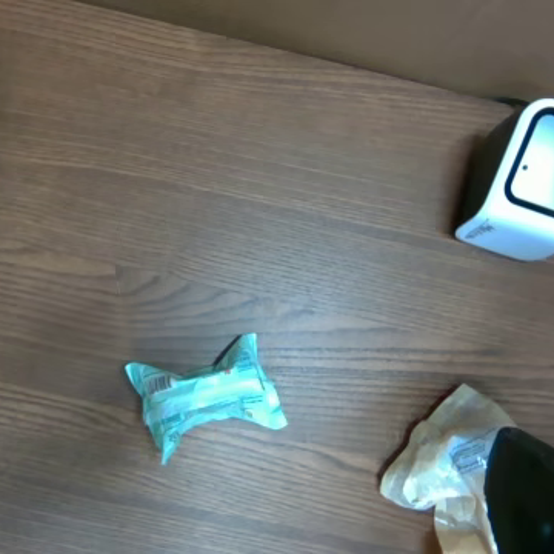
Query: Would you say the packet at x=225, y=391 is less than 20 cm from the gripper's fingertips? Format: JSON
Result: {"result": false}
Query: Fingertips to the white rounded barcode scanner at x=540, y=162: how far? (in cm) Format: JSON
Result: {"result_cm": 45.0}
